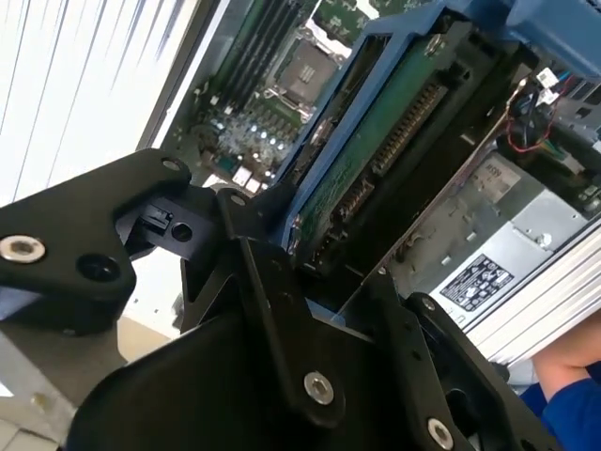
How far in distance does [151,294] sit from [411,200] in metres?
0.650

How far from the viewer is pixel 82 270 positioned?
6.5 cm

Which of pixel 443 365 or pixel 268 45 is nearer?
pixel 443 365

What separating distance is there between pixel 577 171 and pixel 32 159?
71.7 cm

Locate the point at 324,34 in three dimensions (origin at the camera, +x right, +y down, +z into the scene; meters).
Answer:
(0.026, -0.220, 0.417)

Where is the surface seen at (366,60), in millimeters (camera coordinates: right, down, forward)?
(26, -65, 143)

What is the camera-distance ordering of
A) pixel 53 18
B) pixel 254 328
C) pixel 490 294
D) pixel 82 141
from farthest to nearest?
1. pixel 82 141
2. pixel 53 18
3. pixel 490 294
4. pixel 254 328

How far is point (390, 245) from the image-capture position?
10.5 cm

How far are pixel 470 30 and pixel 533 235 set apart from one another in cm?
35.1

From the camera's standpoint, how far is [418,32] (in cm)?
10.2

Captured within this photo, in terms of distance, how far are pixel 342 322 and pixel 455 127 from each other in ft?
0.207

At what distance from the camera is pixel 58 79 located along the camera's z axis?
49.3 cm

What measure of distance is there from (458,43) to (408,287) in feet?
1.305

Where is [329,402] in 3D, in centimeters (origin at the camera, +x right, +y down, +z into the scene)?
(0.5, 2.9, 6.1)

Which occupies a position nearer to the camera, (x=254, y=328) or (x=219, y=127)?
(x=254, y=328)

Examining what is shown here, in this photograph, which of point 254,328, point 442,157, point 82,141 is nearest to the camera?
point 254,328

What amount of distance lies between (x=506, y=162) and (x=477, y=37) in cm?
38.9

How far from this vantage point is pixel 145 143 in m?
0.346

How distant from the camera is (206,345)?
6.8 centimetres

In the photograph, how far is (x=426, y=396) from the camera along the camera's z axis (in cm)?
7.4

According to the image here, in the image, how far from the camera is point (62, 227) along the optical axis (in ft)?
0.223

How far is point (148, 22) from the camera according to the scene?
0.453m

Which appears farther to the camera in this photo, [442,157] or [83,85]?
[83,85]
